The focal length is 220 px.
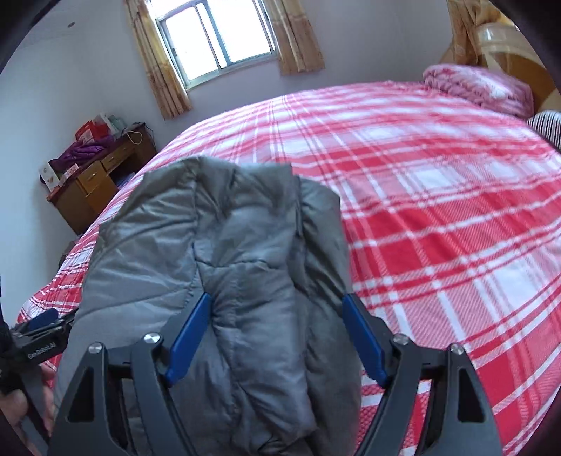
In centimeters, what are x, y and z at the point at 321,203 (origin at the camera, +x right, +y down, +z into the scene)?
(3.7, -2.8, 16.6)

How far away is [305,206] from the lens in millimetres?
167

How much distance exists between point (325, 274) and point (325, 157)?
235mm

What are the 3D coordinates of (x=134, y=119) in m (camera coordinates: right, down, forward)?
(-1.551, -1.326, 1.725)

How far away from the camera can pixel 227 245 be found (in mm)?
157

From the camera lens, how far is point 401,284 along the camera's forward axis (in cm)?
13.7

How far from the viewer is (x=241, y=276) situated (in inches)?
5.35

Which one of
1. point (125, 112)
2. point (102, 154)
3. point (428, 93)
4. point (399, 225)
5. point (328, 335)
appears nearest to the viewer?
point (328, 335)

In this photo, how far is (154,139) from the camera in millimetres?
1923

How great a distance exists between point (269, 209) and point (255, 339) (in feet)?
0.328

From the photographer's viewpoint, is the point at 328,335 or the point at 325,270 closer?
the point at 328,335

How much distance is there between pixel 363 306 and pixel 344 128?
405mm

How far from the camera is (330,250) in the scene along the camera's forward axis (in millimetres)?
139

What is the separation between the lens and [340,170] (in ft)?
0.892

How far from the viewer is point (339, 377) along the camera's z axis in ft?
0.307

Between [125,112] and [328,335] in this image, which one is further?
[125,112]
